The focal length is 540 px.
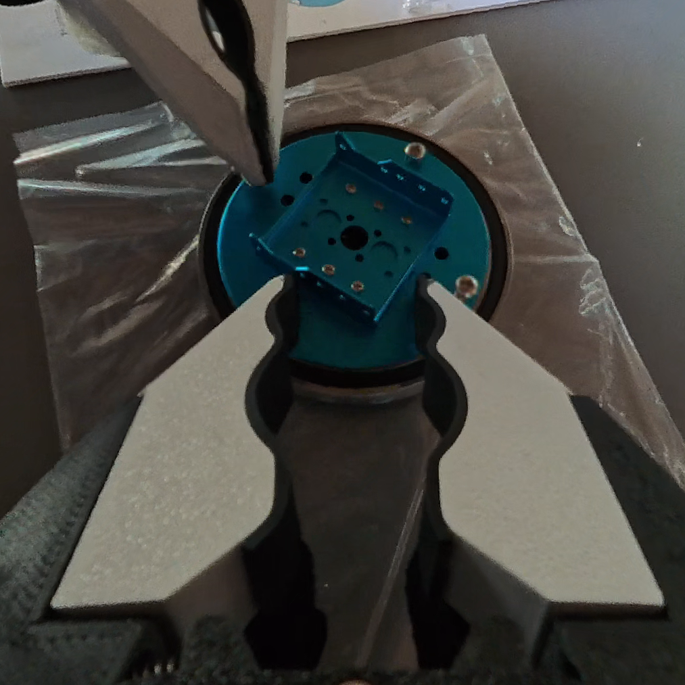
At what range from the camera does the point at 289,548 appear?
81 mm

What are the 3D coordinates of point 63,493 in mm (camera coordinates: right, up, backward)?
(-39, -21, -78)

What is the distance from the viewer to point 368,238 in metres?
0.163

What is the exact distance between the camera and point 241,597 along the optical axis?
0.230ft

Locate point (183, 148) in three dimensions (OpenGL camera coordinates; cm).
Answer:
(-5.4, 6.7, -19.1)

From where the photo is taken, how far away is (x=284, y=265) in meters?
0.154

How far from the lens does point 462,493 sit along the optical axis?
76 millimetres

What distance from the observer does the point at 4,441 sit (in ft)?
0.510

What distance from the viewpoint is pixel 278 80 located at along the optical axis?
0.492 feet

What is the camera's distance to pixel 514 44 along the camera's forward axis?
21.7cm

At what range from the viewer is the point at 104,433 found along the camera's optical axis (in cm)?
8.8

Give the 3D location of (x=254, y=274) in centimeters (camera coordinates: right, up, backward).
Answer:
(-2.5, 2.0, -15.8)
